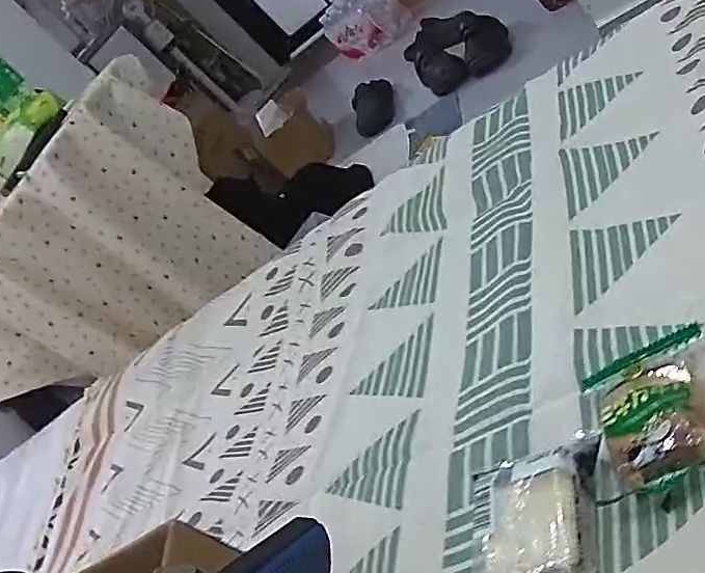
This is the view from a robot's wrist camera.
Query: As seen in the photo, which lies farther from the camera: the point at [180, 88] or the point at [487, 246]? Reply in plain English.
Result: In terms of distance to the camera, between the point at [180, 88] and the point at [487, 246] the larger belongs to the point at [180, 88].
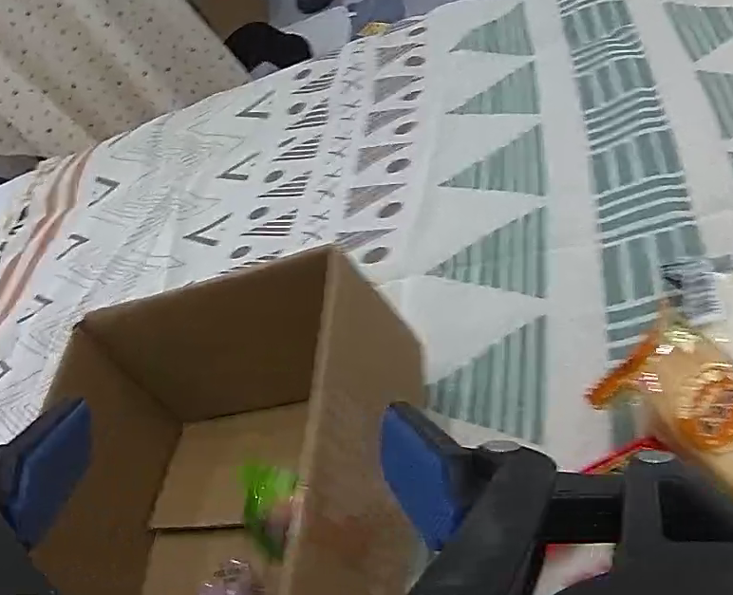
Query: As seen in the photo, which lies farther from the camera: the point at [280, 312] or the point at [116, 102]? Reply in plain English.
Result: In terms of distance to the camera, between the point at [280, 312] and the point at [116, 102] the larger belongs to the point at [116, 102].
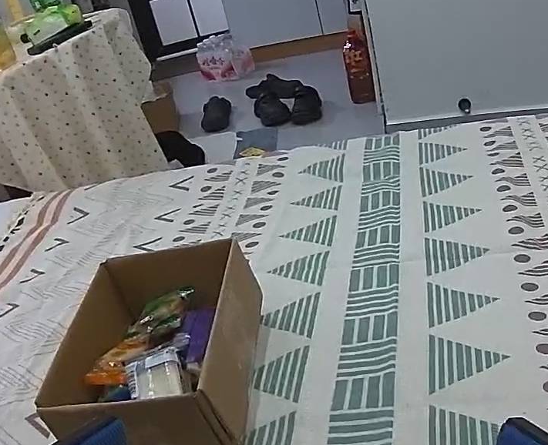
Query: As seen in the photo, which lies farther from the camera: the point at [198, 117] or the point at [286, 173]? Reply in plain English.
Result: In terms of distance to the camera, between the point at [198, 117] and the point at [286, 173] the larger belongs to the point at [198, 117].
